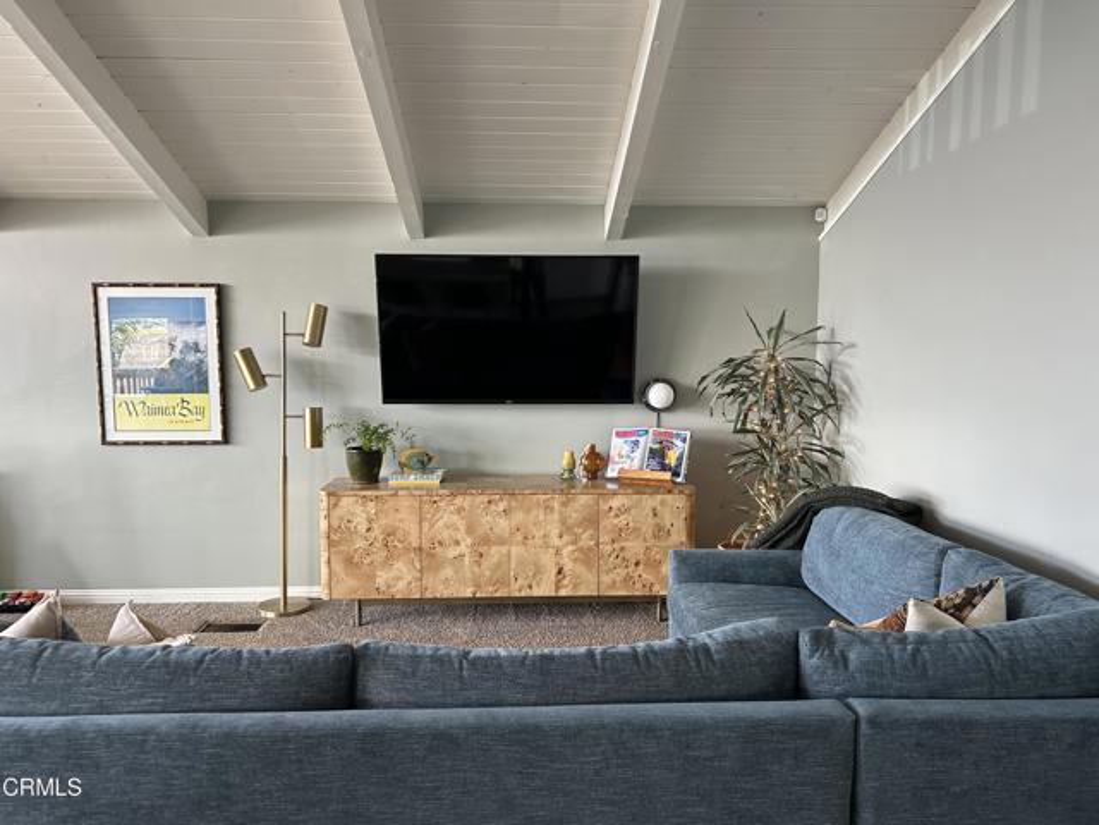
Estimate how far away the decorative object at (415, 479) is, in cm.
460.8
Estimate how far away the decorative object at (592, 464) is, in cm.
470.2
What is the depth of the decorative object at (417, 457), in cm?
461.2
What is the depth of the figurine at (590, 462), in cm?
470.2
